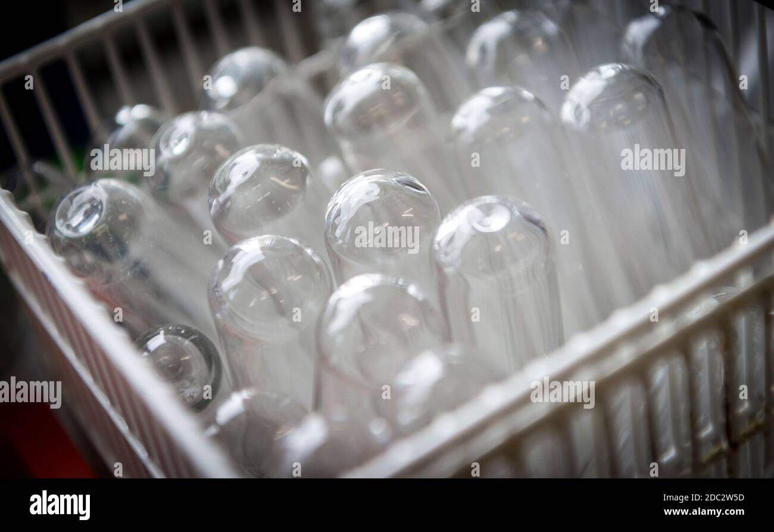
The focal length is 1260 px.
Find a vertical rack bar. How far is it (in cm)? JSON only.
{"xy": [53, 124], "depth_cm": 34.9}
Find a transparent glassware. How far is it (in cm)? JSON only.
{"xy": [539, 180], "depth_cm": 31.7}
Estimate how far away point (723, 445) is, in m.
0.27
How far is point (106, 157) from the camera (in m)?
0.35
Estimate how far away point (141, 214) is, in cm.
30.5
